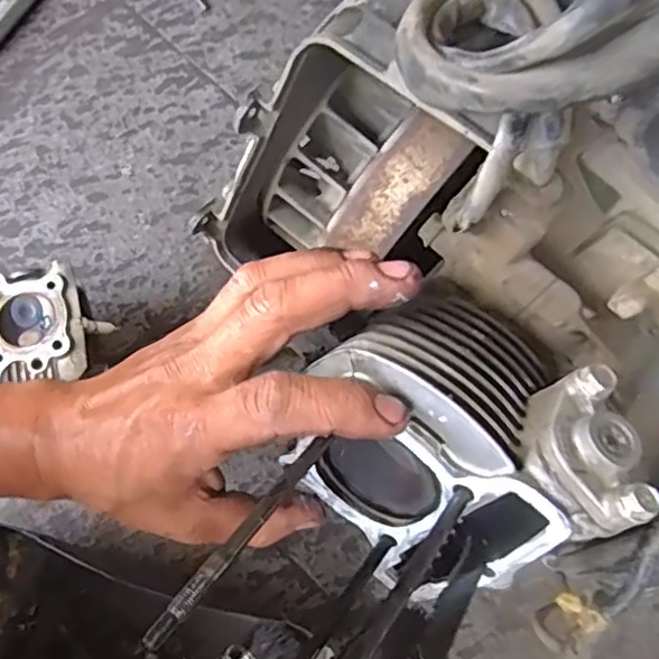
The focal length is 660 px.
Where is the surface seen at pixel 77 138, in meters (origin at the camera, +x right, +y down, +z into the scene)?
(-0.264, -0.190, 0.672)

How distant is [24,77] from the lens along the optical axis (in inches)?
26.98

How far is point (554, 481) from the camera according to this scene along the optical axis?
228 mm

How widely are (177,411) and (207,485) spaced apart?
0.134 ft

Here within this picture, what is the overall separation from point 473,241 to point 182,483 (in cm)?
14.6

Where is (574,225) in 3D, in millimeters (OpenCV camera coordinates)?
(86, -35, 277)

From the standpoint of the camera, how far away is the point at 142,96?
27.75 inches

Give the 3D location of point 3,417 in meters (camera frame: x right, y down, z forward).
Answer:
(-0.147, 0.040, 0.269)

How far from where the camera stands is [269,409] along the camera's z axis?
21.9 centimetres

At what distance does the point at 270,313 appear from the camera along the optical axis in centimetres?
23.8

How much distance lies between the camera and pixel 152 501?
0.25 metres

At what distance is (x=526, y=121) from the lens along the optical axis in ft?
0.79

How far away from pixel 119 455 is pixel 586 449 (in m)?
0.17

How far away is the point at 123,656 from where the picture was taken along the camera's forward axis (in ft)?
1.62

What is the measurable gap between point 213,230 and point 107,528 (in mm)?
324

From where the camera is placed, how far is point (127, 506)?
256 mm

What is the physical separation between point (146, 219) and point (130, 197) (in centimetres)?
2.8
